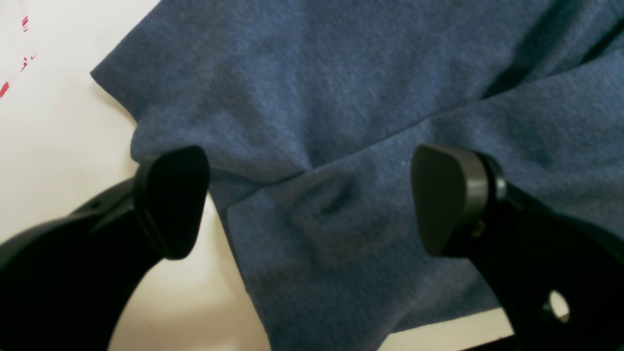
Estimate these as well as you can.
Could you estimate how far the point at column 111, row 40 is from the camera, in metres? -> 0.196 m
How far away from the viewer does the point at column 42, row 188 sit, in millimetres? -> 246 mm
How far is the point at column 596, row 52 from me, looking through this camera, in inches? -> 5.4 in
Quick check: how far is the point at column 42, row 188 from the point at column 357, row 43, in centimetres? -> 31.1 cm
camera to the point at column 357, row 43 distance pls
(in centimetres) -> 15.5 cm
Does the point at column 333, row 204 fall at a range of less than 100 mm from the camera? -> no
